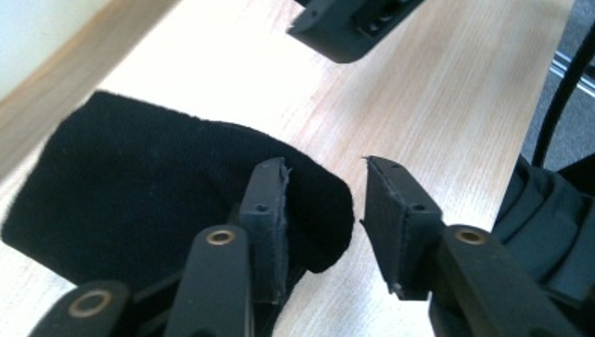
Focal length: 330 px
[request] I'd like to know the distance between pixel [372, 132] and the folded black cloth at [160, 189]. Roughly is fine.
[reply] About 111 millimetres apart.
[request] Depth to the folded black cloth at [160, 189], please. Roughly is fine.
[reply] I'd say 86 millimetres.
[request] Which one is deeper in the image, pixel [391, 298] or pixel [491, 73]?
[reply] Looks like pixel [491, 73].
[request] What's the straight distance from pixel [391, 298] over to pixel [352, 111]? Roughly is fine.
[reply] Around 90 millimetres.
